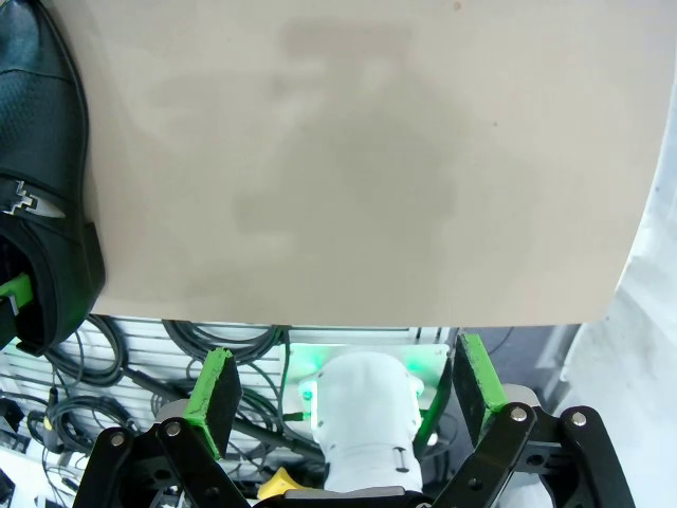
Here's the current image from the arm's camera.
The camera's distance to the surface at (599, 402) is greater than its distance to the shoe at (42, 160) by 107.9 cm.
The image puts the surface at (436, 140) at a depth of 25.2 cm.
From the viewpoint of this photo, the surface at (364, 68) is 22.8 cm away.
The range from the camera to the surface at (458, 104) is 24.0 cm.
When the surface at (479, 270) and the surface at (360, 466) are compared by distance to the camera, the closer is the surface at (479, 270).
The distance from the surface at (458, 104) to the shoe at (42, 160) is 29.0 cm.
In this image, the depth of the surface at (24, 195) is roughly 18.8 cm.
